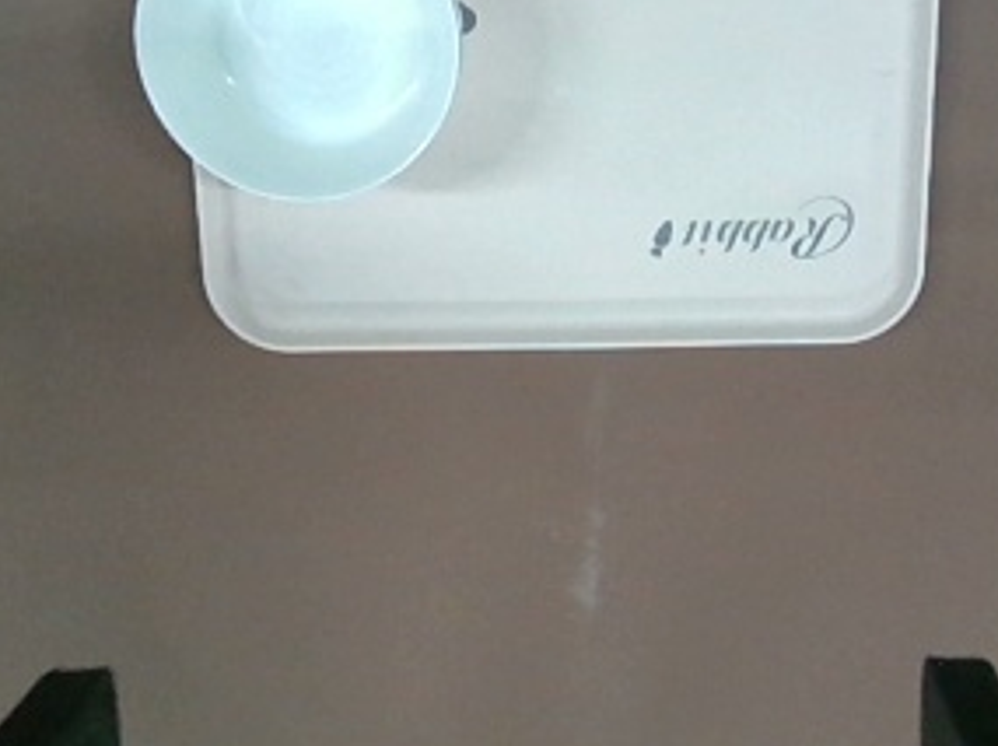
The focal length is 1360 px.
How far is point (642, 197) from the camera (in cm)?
57.9
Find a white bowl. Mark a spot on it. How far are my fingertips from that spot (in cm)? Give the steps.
Where the fingertips would meet: pixel (528, 689), depth ≈ 16.4 cm
White bowl: pixel (295, 12), depth ≈ 53.8 cm
Ahead = object depth − fingertip depth = 53.8 − 16.4 = 37.4 cm
Right of the fingertips ≈ -11.5 cm
Down from the fingertips ≈ -12.7 cm
Distance = √(ahead² + right² + down²) = √(37.4² + (-11.5)² + (-12.7)²) = 41.1 cm
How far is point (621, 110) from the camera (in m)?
0.569
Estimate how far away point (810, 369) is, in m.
0.603
